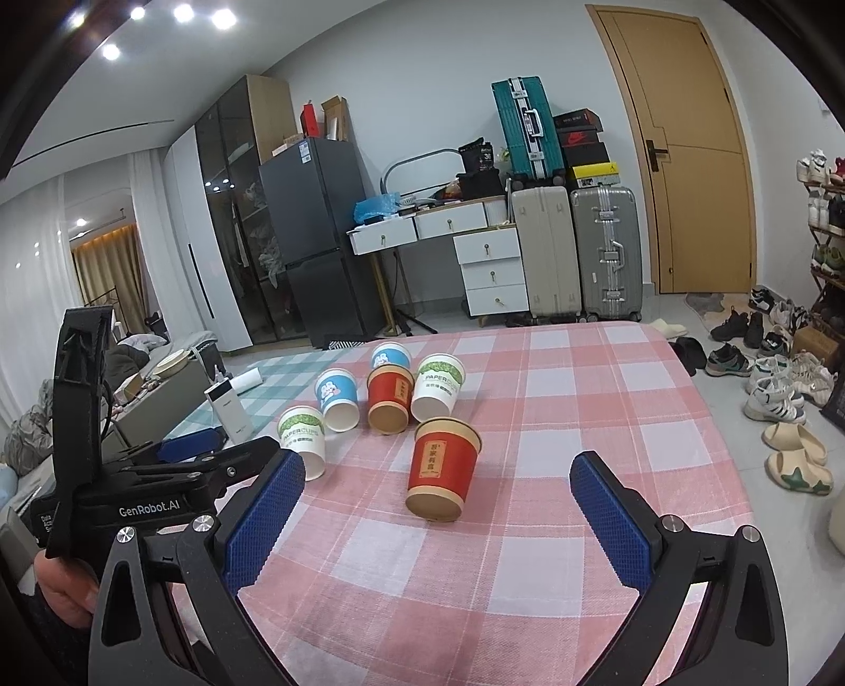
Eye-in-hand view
### Hey, quick question: would the red cup at (447, 446) be too wide for the gripper if the fingers open to 29 millimetres? True or false?
true

### In the camera's frame, what displacement brings the dark fridge at (312, 184) to where the silver suitcase at (606, 210) is? Give left/right, up/down and forward/back. Give it in millimetres. Use signs: + is right and down and forward.
(+1632, +348, -349)

### Relative position in the image: is the green-print white cup at (300, 429) right or left of the silver suitcase at (606, 210)?
left

### Measured from the camera, is the silver suitcase at (606, 210) closer or farther than the green-print white cup at (300, 429)?
farther

### left or right: which way does the red cup at (447, 446) go to reach the dark fridge at (312, 184)?
left

### Okay, so there's the dark fridge at (312, 184). Is the red cup at (447, 446) closer to the camera than that, or farther?
closer

### Direction in the image for moving the silver suitcase at (606, 210) to the red cup at (447, 446)? Answer up or down.
down

### Image-space vertical direction needed to move the dark fridge at (312, 184) onto the green-print white cup at (300, 429): up or down?
down

